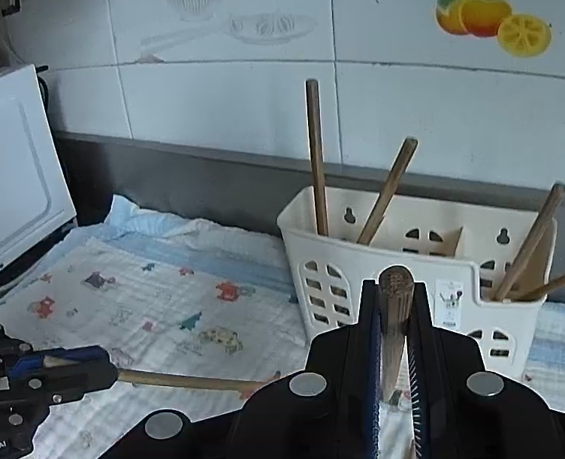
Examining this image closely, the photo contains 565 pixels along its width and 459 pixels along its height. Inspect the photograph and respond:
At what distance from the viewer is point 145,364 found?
1.399 feet

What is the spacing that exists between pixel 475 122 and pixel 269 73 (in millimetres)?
217

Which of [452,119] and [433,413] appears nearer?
[433,413]

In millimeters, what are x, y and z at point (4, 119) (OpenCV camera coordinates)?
(-391, -133, 542)

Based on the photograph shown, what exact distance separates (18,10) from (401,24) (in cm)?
68.7

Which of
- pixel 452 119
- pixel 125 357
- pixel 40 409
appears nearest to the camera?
pixel 40 409

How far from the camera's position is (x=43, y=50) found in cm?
66.5

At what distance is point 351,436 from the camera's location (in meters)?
0.070

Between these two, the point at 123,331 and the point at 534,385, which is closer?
the point at 534,385

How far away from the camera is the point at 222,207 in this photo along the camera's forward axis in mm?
569

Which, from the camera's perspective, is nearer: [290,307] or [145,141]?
[290,307]

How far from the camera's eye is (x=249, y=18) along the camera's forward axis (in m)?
0.442

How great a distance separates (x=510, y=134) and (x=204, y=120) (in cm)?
35.0

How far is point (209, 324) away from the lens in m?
0.462

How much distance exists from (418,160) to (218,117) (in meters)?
0.241

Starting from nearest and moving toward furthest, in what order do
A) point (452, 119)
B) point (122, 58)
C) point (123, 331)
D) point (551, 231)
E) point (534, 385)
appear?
point (551, 231), point (534, 385), point (452, 119), point (123, 331), point (122, 58)

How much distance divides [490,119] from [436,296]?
0.180 m

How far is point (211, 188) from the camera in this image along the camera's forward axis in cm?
56.4

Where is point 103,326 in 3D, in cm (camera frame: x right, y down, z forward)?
(-20.2, 10.9, 48.1)

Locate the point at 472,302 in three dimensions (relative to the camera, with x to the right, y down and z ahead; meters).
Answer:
(0.124, 0.051, 0.286)

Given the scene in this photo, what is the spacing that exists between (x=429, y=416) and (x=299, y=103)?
42.6 cm

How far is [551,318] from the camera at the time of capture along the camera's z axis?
0.378 meters

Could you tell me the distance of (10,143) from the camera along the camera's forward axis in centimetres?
55.9
